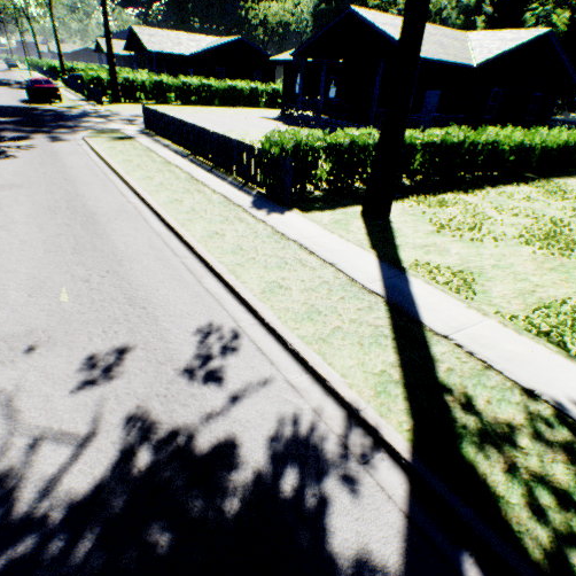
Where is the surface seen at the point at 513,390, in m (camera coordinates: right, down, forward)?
(2.79, 1.28, 4.47)

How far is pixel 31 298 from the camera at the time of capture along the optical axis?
5.65m

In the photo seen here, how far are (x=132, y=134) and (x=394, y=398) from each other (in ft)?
65.0

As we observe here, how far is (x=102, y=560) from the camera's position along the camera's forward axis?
2656 millimetres

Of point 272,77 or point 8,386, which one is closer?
point 8,386

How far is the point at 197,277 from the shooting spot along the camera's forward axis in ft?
22.0

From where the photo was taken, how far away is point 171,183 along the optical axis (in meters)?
11.7

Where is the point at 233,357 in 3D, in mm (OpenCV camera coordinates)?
(-720, 926, 4816)

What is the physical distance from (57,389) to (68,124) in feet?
72.3

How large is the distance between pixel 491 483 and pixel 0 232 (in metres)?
9.49

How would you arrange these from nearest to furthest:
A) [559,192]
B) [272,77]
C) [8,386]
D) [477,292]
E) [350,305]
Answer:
[8,386]
[350,305]
[477,292]
[559,192]
[272,77]

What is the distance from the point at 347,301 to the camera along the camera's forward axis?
20.0 feet

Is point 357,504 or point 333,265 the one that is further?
point 333,265

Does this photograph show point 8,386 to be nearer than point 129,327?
Yes

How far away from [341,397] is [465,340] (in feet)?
7.71

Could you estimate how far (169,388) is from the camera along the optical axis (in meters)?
4.24

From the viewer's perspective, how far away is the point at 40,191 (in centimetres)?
1035

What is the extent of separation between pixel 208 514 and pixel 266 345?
7.80ft

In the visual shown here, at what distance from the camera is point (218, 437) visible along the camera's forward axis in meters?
3.69

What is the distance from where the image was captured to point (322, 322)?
547 cm

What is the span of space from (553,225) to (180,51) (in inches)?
1709

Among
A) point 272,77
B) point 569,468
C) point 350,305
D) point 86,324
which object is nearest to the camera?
point 569,468

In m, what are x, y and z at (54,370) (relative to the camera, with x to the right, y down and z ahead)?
(-2.79, 0.99, 4.36)
